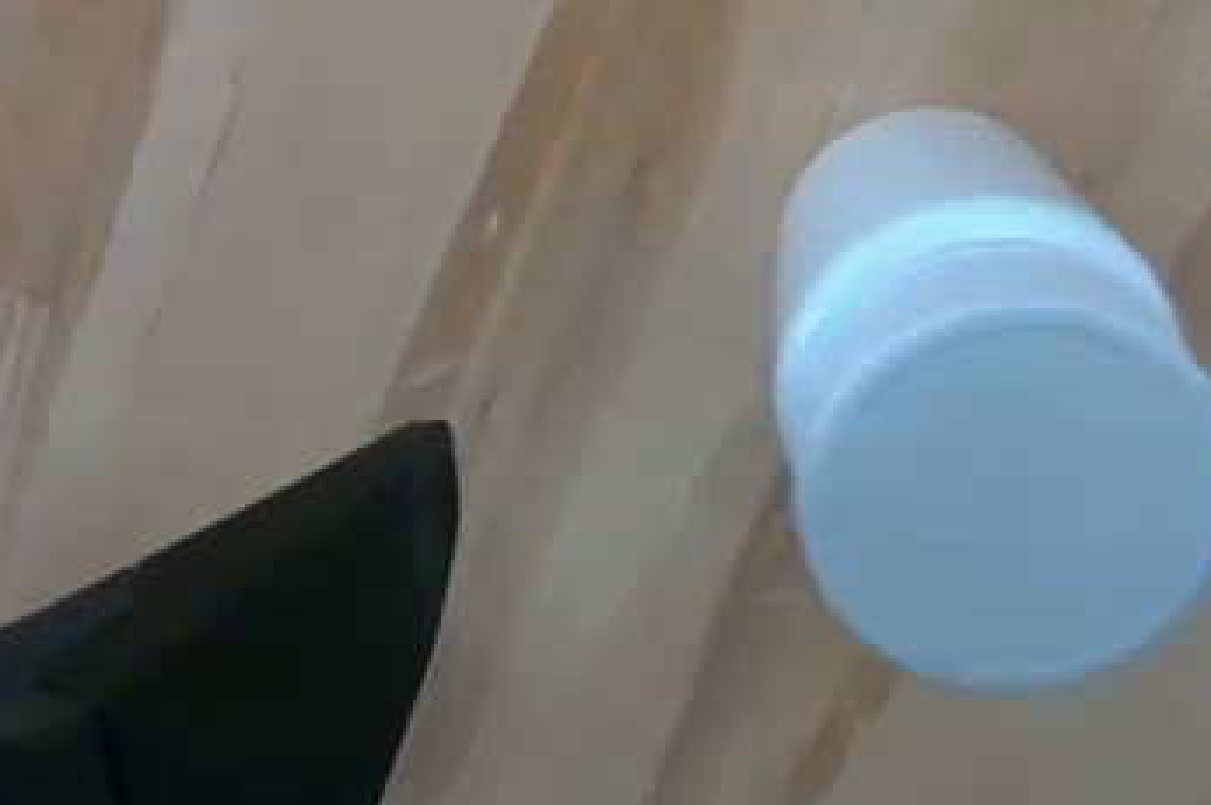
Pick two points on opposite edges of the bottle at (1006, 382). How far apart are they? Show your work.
Real size ≈ 3.7 cm
Opposite edges: (793, 495), (1168, 298)
Size in the image = √((1168 − 793)² + (495 − 298)²) = 424 px
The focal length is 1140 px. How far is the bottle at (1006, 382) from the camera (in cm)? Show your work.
Depth = focal length × real size / size in the image = 1140 × 3.7 / 424 = 9.9 cm
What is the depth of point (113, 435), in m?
0.175
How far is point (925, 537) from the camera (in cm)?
9.9
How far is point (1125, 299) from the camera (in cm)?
9.8
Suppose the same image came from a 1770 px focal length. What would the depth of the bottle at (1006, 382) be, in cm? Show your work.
Depth = focal length × real size / size in the image = 1770 × 3.7 / 424 = 15.4 cm
